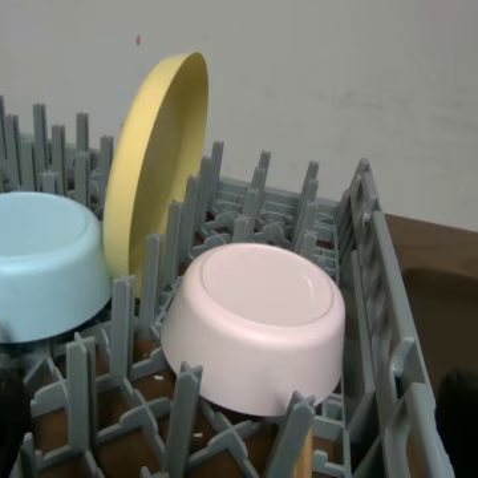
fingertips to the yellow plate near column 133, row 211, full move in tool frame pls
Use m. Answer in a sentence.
The hand-frame displacement from the fingertips to the yellow plate near column 133, row 211 is 0.056 m left, 0.028 m down and 0.172 m forward.
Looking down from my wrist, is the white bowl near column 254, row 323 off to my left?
No.
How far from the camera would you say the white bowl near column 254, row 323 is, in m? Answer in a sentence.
The white bowl near column 254, row 323 sits 0.229 m from the camera.
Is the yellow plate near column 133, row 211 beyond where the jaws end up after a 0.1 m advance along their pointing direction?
Yes.
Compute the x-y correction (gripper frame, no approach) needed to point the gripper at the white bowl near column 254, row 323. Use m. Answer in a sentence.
The in-plane displacement from the gripper axis to the white bowl near column 254, row 323 amounts to 0.015 m right and 0.068 m down.
